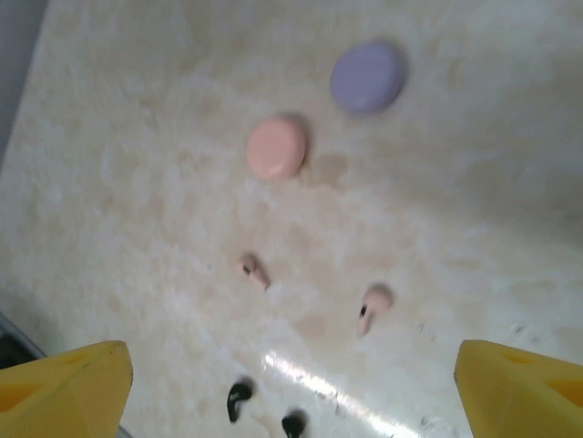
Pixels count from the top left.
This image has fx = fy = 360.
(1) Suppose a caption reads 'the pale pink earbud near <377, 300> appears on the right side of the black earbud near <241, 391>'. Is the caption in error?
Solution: no
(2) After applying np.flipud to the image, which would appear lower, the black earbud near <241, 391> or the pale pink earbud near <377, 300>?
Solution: the pale pink earbud
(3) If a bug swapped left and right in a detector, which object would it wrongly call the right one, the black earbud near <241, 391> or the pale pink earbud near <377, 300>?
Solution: the black earbud
